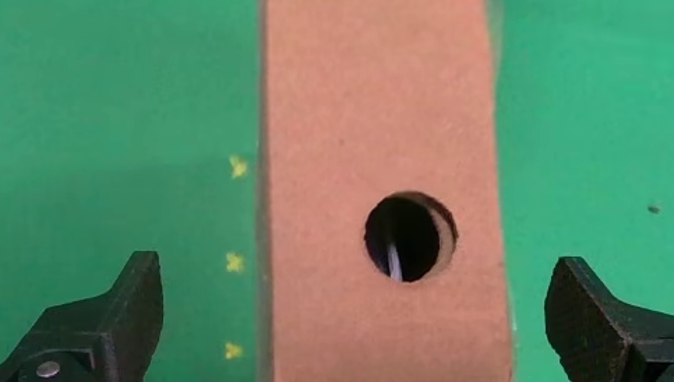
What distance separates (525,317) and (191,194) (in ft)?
0.749

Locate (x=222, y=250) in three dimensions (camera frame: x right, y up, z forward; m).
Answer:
(-0.070, -0.037, 0.368)

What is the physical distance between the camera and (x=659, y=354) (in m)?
0.109

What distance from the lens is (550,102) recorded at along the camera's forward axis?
17.04 inches

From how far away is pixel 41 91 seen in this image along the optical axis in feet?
1.263

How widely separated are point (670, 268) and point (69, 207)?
39.1 centimetres

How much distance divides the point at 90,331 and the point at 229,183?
27.2 cm

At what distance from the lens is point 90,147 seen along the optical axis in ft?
1.241

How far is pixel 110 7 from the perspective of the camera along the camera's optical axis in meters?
0.403

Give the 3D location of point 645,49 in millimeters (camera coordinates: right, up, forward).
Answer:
(220, 101, 448)

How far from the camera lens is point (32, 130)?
1.241 ft

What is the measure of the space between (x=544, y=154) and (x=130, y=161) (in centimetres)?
27.4

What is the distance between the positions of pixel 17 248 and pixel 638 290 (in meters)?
0.396

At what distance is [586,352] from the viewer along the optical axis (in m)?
0.129

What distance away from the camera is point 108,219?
1.205ft

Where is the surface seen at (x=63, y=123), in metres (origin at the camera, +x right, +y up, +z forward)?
(-0.172, 0.042, 0.381)

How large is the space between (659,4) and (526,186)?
17.5 cm

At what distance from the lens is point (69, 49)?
394mm
